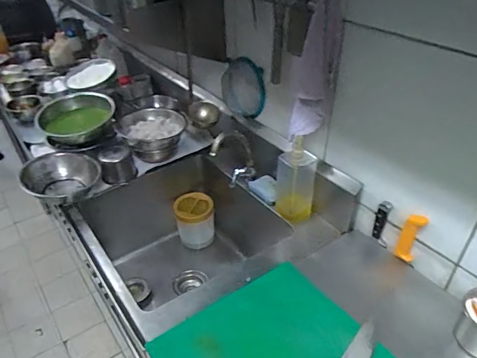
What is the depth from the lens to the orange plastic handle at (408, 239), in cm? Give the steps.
Edges: (420, 214), (400, 259)
True size across the line of sight ≈ 12.1 cm
Size in the image = sqrt((420 - 400)^2 + (259 - 214)^2) = 49 px
Focal length ≈ 400 px
Depth = focal length * true size / size in the image = 400 * 12.1 / 49 = 98.8 cm
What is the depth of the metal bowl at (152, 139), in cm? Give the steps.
Edges: (117, 129), (185, 129)
True size across the line of sight ≈ 25.8 cm
Size in the image = 185 - 117 = 68 px
Depth = focal length * true size / size in the image = 400 * 25.8 / 68 = 151.8 cm
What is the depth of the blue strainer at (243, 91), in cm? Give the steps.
Edges: (243, 56), (243, 117)
True size across the line of sight ≈ 20.7 cm
Size in the image = 117 - 56 = 61 px
Depth = focal length * true size / size in the image = 400 * 20.7 / 61 = 135.7 cm
